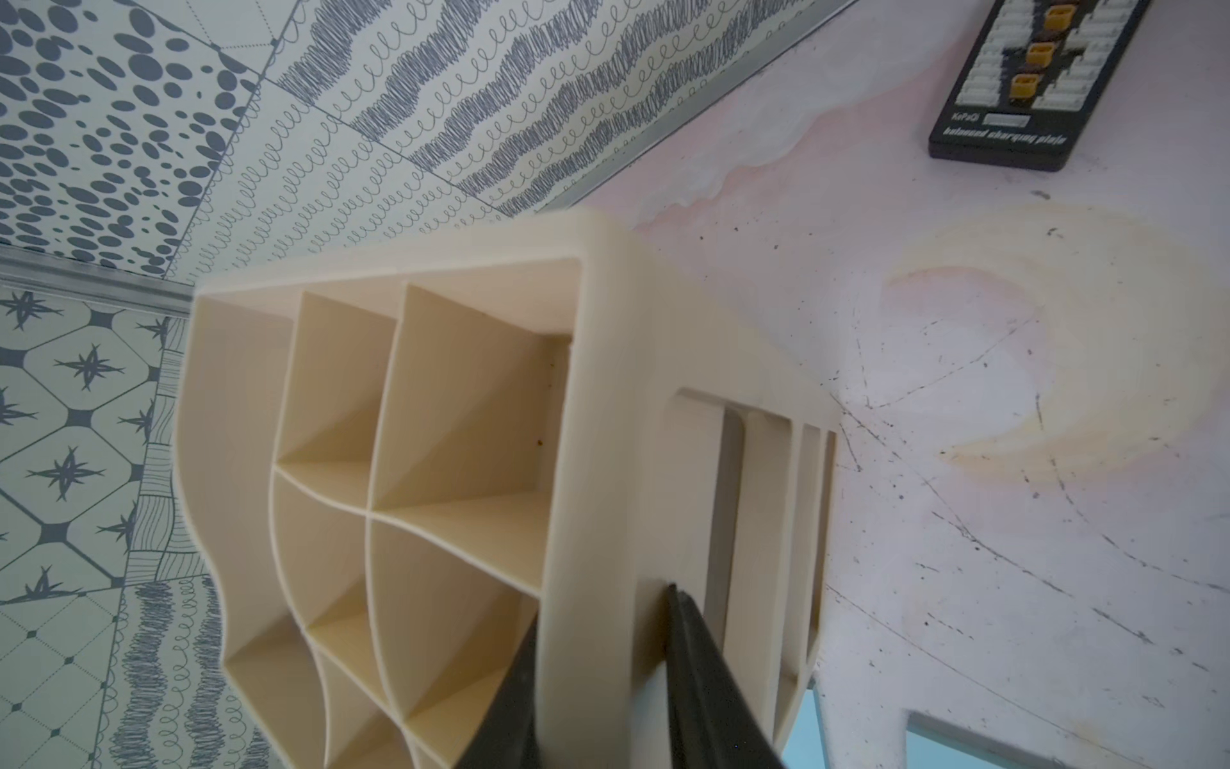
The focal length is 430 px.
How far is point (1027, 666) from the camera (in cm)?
22.5
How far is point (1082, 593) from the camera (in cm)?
21.7
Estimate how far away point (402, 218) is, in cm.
51.8
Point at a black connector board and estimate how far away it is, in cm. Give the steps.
Pixel: (1048, 49)
Endpoints: (975, 45), (1095, 105)
Size in the image = √((1095 − 975)² + (105 − 45)²) = 134 px
Actual size ≈ 7.2 cm
Depth = focal length × actual size / size in the image = 430 × 7.2 / 134 = 23.1 cm
